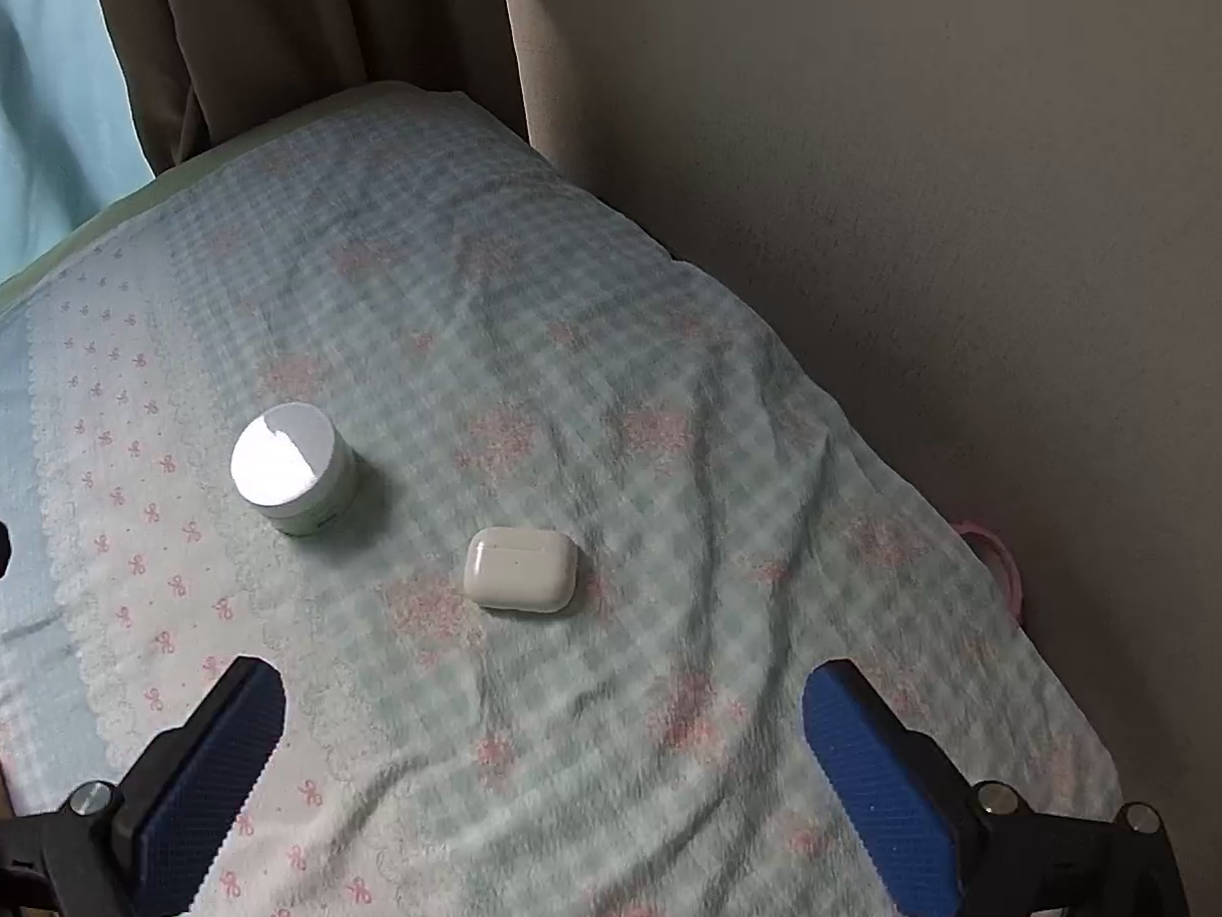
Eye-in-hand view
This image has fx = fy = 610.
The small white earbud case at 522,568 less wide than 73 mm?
Yes.

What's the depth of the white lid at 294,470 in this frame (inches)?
12.8 in.

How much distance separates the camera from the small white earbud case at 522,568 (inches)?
12.4 in.

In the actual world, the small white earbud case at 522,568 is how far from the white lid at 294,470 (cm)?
13.8 cm.

